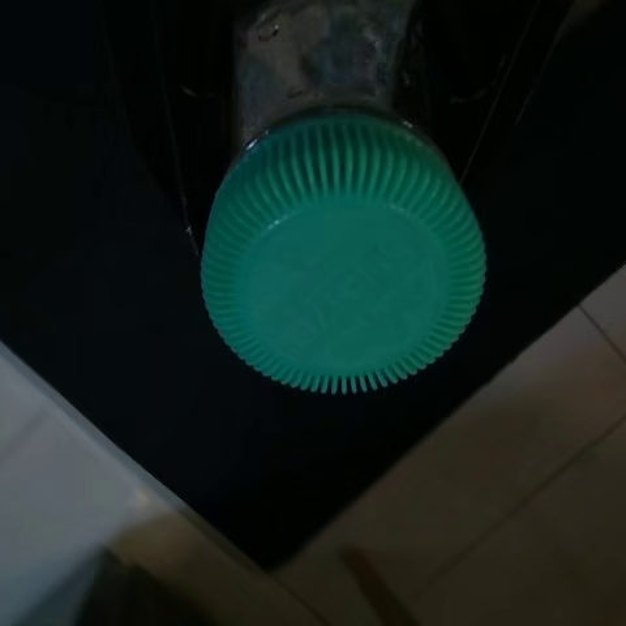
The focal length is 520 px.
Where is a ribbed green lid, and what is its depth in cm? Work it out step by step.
Pixel: (343, 253)
Endpoints: (204, 253), (483, 253)
Apparent span = 483 - 204 = 279 px
Physical span ≈ 3.6 cm
Depth = focal length × physical span / apparent span = 520 × 3.6 / 279 = 6.7 cm
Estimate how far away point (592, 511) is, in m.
0.77
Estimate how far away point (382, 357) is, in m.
0.07
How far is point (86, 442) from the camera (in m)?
0.66
